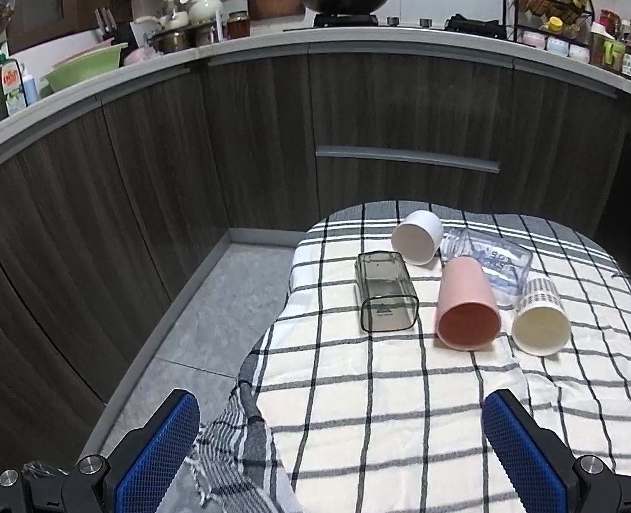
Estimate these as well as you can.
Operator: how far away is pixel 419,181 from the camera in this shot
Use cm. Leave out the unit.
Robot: 107.4
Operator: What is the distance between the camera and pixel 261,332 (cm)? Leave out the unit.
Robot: 107.7
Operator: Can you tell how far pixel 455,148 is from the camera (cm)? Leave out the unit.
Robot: 97.4
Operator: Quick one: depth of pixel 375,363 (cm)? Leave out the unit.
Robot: 36.5
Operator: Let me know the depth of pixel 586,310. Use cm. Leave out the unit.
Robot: 39.0
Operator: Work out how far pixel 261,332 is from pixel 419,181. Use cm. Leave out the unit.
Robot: 70.6
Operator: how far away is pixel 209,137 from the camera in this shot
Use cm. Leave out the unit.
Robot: 117.8
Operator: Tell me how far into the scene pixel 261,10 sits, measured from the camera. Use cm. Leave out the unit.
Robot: 130.9
